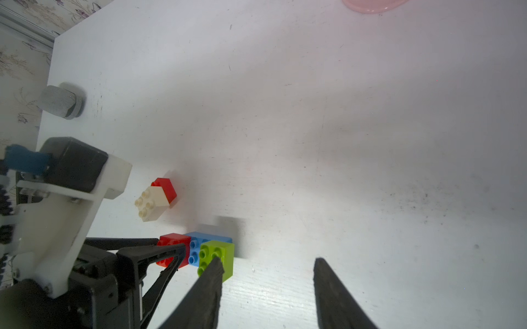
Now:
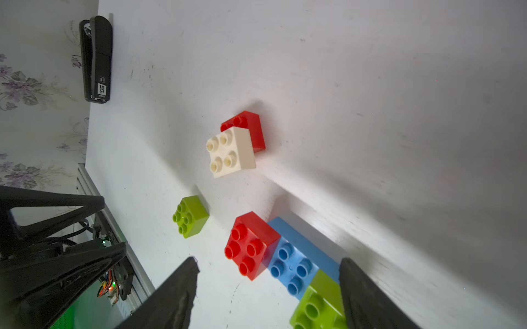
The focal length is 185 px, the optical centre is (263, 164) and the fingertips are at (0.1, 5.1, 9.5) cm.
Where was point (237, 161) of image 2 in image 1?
[152, 207]
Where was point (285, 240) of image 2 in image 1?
[193, 237]
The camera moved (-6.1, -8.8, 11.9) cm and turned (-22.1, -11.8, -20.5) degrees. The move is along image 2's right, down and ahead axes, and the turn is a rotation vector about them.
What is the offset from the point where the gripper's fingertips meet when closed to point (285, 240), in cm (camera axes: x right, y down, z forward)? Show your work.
In image 1: (193, 237)
Lens distortion: small
Corrected for the turn = (193, 237) rotated by (22.1, 11.8, 20.5) degrees = (229, 142)
Parallax in y = 142 - 240 = -98 px
Pixels from centre = 142 - 164 = -22 px
Depth = (focal length * move down - pixels from centre * move ahead) / parallax = (185 * (-8.8) - (-22) * 11.9) / (-98) = (-1628 - (-261.8)) / (-98) = -1366.2 / (-98) = 13.9 cm
Right of the camera: about 1.7 cm
Down from the camera: about 5.4 cm
From the fingertips = (right, down, depth) - fingertips = (1.7, 5.4, 13.9) - (0.1, 5.1, 9.5) = (1.6, 0.3, 4.4) cm
Between the fingers? no
